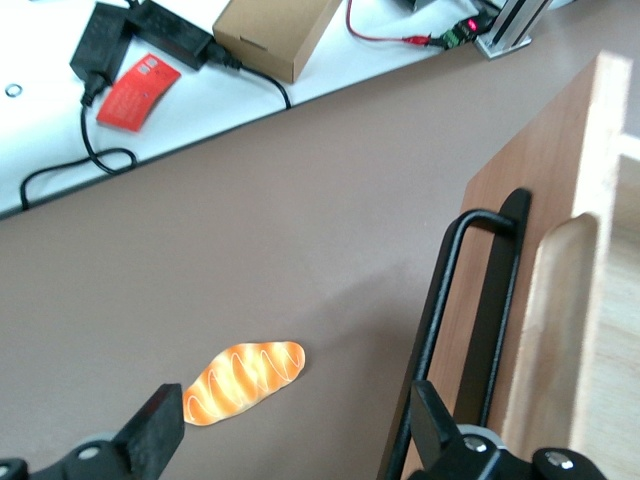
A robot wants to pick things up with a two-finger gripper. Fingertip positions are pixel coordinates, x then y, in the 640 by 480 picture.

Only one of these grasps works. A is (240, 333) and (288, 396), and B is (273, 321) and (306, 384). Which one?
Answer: A

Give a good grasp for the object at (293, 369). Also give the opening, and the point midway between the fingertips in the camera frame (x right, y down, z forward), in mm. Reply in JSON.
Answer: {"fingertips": [[227, 338], [264, 410]], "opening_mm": 84, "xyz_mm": [-81, 134, 405]}

